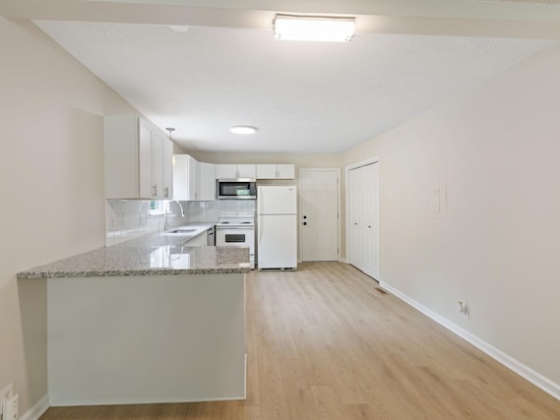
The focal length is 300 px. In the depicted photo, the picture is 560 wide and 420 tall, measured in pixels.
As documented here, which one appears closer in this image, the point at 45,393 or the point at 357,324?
the point at 45,393

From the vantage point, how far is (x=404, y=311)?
11.8ft

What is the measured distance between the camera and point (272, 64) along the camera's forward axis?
7.49 feet

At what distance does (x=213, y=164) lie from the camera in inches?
229

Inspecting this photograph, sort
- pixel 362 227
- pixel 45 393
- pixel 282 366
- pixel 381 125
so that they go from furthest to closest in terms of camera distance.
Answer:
pixel 362 227 → pixel 381 125 → pixel 282 366 → pixel 45 393

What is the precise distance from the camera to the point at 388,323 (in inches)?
128

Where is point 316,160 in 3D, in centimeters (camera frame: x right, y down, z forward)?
(76, -104, 639)

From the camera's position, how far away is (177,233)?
4.01 meters

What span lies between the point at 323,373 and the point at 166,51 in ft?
8.56

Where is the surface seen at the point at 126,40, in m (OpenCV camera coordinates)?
(-1.00, -1.10, 1.91)

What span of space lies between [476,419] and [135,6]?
9.61 ft

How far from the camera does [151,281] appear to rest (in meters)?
1.96

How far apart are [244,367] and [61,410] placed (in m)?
1.19

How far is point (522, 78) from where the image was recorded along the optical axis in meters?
2.33

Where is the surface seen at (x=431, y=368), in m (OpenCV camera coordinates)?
(1.18, 1.24, 2.40)

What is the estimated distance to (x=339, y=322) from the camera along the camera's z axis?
325cm

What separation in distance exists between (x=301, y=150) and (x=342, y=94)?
2946mm

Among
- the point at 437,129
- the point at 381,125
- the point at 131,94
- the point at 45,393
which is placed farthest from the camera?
the point at 381,125

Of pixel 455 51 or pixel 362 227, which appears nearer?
pixel 455 51

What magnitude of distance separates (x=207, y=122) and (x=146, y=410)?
3.09 m

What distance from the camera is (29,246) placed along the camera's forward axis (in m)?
1.66

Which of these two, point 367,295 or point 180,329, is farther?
point 367,295

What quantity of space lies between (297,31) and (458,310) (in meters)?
2.90
